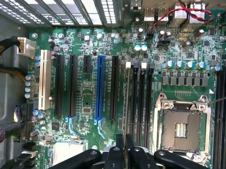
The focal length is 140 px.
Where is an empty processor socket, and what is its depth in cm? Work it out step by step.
Pixel: (182, 128)
Edge pixels: (180, 151), (182, 109)
Size in the image = sqrt((182 - 180)^2 + (151 - 109)^2) = 42 px
True size ≈ 5.9 cm
Depth = focal length * true size / size in the image = 140 * 5.9 / 42 = 19.7 cm
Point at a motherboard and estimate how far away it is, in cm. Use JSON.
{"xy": [88, 46], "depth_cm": 20.6}
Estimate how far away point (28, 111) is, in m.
0.202
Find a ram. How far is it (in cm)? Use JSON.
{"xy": [124, 106], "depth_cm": 20.0}
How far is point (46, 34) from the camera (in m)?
0.211
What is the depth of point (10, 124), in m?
0.153
